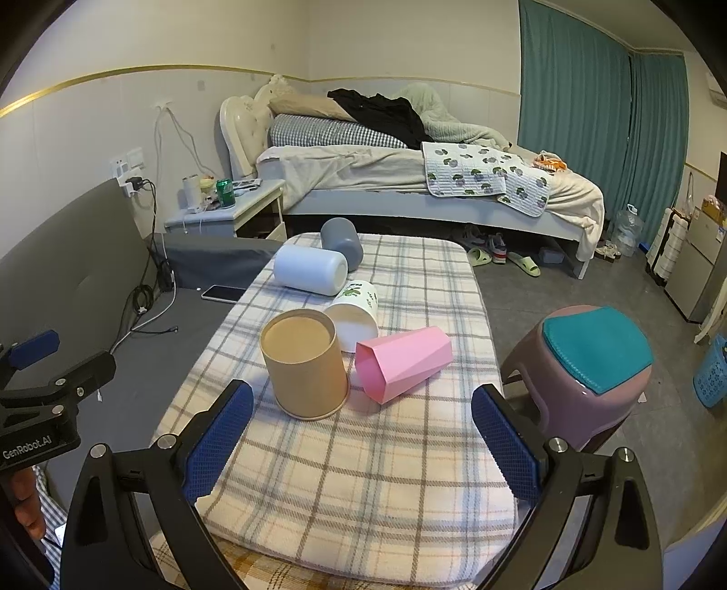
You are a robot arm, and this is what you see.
- If the arm drove the camera straight at either of the pink faceted cup seen at column 401, row 363 or the grey cup seen at column 342, row 243 at the same speed, which would leave more time to stop before impact?
- The grey cup.
- Suppose a person claims the grey cup seen at column 342, row 243 is farther from the lens than the tan paper cup seen at column 304, row 363. Is that person right or wrong?
- Right.
- If the photo is cropped starting at the upper edge, would the white cylindrical cup seen at column 310, row 270 be removed before the pink faceted cup seen at column 401, row 363?
- Yes.
